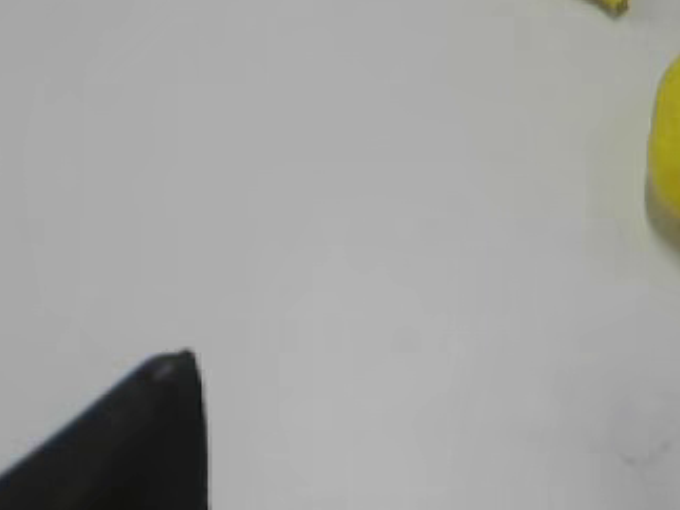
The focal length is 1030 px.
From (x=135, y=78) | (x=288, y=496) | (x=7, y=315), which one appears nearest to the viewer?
(x=288, y=496)

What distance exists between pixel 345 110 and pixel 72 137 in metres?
0.112

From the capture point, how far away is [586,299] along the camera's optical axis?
0.359m

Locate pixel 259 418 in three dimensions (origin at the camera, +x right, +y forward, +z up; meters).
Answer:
(-0.026, 0.358, -0.054)

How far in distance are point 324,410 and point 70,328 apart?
0.100 m

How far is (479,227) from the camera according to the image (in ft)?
1.252

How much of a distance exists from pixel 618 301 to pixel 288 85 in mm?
166

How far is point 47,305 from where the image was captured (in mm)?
394

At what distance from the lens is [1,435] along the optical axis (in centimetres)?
37.0

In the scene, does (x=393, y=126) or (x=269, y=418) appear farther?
(x=393, y=126)

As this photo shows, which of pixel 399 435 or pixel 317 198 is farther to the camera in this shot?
pixel 317 198

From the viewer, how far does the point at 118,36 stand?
1.512 feet

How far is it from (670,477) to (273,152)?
19.3cm

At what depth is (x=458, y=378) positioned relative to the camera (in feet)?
1.154

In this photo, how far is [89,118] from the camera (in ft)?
1.438

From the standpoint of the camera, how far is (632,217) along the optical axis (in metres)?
0.372

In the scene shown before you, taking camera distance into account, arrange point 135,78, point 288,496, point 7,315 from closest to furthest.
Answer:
point 288,496 → point 7,315 → point 135,78

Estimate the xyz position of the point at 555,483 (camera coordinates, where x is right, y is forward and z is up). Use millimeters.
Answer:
(67, 327, -71)

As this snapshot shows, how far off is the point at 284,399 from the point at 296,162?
0.324 ft

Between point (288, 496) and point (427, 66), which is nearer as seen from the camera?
point (288, 496)

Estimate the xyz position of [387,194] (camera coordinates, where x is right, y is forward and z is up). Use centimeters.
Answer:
(1.8, 39.6, 2.3)

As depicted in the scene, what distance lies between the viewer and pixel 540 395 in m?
0.343

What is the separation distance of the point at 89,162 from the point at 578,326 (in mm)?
205
